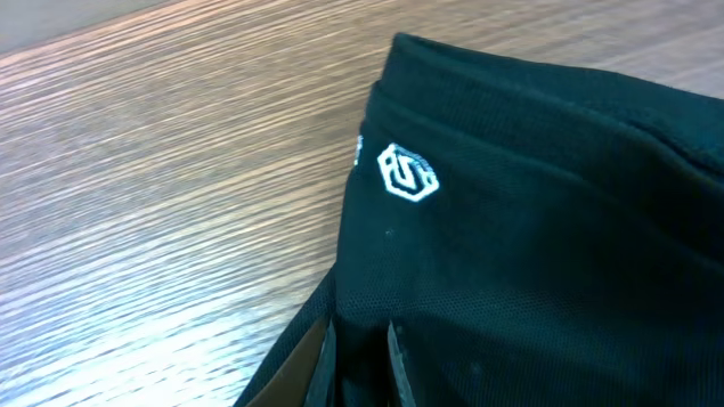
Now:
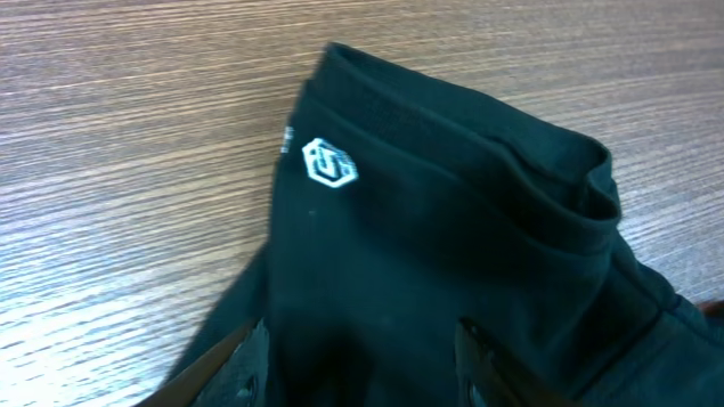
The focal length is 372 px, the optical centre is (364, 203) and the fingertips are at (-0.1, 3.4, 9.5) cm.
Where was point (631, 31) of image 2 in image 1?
out of view
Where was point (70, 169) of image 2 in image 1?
[115, 214]
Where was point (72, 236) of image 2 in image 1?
[115, 281]
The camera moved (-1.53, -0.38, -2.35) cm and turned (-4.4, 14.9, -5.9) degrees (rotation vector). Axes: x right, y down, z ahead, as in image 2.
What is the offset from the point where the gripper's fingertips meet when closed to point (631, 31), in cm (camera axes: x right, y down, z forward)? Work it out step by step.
Match in image 1: out of view, so can't triangulate
Depth by eye ≈ 19.4 cm
Right of the camera ≈ 14.1 cm
Down from the camera ≈ -9.1 cm
Offset = (right, down, depth) - fingertips = (14.1, -9.1, 19.4) - (-0.1, 3.4, 9.5) = (14.2, -12.5, 9.9) cm
Is that point where the fingertips would close? no
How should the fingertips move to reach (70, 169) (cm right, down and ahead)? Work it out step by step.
Match in image 1: (115, 214)
Lens distortion: small
Corrected for the turn = (115, 214) rotated by (4.4, -14.9, 5.9) degrees = (-59, 146)
Shift in x = -59 - 70 = -129 px
Pixels from centre = -59 - 364 = -423 px
Depth = (focal length * move right - pixels from centre * move ahead) / shift = (372 * (-1.53) - (-423) * (-2.35)) / (-129) = (-569.16 - 994.05) / (-129) = -1563.21 / (-129) = 12.1 cm
Right of the camera = (x - centre x) * depth / focal length = (70 - 364) * 12.1 / 372 = -9.6 cm
Down from the camera = (y - centre y) * depth / focal length = (169 - 203) * 12.1 / 372 = -1.1 cm
Offset = (right, down, depth) - fingertips = (-9.6, -1.1, 12.1) - (-0.1, 3.4, 9.5) = (-9.5, -4.5, 2.6) cm
Is that point where the fingertips would close? no
